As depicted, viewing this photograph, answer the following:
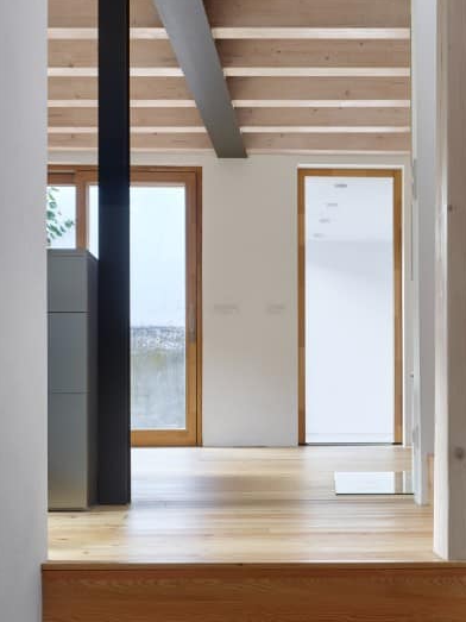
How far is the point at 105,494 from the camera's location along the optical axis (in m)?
3.75

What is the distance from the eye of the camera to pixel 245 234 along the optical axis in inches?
316

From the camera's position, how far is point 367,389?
36.1 feet

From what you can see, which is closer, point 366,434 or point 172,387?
point 172,387

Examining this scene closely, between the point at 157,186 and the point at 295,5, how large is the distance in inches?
107

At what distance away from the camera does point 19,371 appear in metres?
2.28

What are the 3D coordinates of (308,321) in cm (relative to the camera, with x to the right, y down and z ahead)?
(89, 13, 1153)

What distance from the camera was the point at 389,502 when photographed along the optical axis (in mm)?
3799

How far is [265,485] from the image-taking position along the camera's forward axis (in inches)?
178

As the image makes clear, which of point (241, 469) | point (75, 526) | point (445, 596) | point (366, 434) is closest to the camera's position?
point (445, 596)

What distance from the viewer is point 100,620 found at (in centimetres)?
248

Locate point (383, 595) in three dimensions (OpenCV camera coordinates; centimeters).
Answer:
(38, 71, 245)

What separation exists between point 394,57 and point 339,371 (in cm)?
530

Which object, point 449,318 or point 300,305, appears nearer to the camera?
point 449,318

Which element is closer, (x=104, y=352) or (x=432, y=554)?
(x=432, y=554)

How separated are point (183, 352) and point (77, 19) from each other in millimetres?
3132

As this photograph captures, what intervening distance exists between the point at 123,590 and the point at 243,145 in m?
5.71

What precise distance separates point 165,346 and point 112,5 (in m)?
4.59

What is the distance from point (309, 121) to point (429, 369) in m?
3.97

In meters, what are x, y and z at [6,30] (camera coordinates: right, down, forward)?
(-0.50, -0.62, 2.21)

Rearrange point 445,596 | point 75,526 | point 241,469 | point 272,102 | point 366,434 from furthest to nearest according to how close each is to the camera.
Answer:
point 366,434, point 272,102, point 241,469, point 75,526, point 445,596

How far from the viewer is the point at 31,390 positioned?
2.40 metres

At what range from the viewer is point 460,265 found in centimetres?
252
